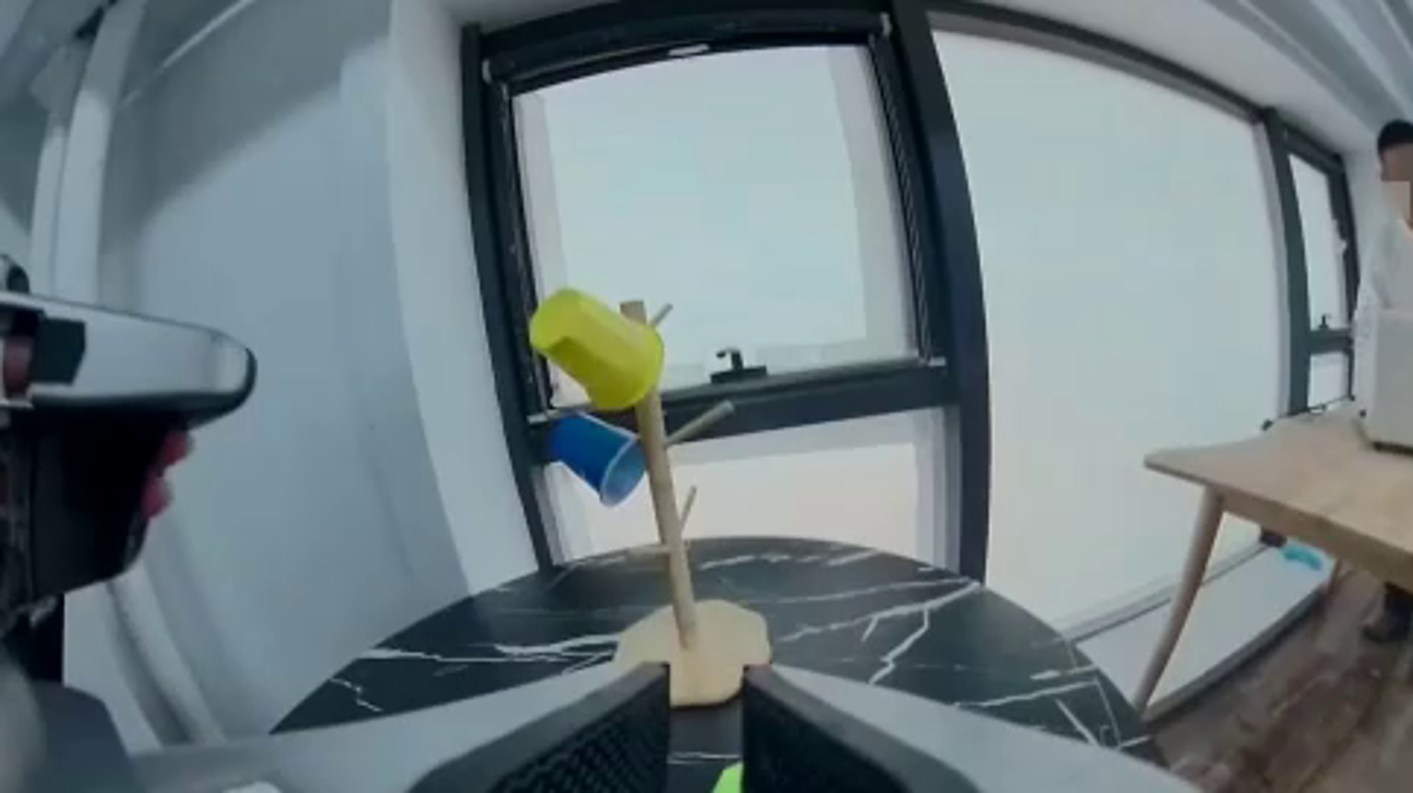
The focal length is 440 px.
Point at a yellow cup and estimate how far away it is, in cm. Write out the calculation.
Position in the image: (615, 355)
Edge pixels: (550, 297), (648, 389)
Apparent span = sqrt((648 - 550)**2 + (389 - 297)**2) = 134 px
Actual span ~ 9.2 cm
Depth = focal length * actual span / apparent span = 440 * 9.2 / 134 = 30.2 cm
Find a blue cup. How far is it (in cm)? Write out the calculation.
Position in the image: (607, 455)
Edge pixels: (564, 418), (637, 487)
Apparent span = sqrt((637 - 564)**2 + (487 - 418)**2) = 100 px
Actual span ~ 9.1 cm
Depth = focal length * actual span / apparent span = 440 * 9.1 / 100 = 40.0 cm
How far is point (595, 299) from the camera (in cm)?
27.7
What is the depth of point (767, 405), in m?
0.866
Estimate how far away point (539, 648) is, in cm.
45.7
